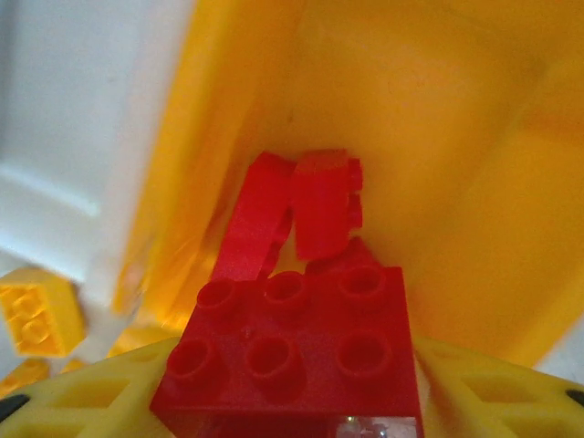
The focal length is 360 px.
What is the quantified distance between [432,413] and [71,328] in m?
0.205

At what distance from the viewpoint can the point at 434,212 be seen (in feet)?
0.535

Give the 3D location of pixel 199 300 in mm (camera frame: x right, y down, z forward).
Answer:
(-21, 20, 87)

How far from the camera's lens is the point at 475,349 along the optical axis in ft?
0.369

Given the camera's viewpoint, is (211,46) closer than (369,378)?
No

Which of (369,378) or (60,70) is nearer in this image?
(369,378)

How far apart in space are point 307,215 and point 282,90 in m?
0.059

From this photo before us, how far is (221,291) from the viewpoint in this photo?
9.1 cm

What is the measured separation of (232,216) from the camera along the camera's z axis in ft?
0.453

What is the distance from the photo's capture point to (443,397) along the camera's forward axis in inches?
2.72

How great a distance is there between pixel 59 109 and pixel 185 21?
126 mm

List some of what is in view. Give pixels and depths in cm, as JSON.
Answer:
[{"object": "red brick", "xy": [292, 351], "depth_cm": 6.6}, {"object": "yellow bin", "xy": [456, 182], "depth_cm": 15.7}]

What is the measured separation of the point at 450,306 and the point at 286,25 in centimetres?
12.0

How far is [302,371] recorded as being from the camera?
0.067m

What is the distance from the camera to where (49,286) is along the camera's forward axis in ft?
0.630

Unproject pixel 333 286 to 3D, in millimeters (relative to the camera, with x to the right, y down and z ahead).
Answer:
(11, 16, 86)

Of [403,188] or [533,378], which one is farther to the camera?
[403,188]

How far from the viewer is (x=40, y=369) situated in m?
0.232
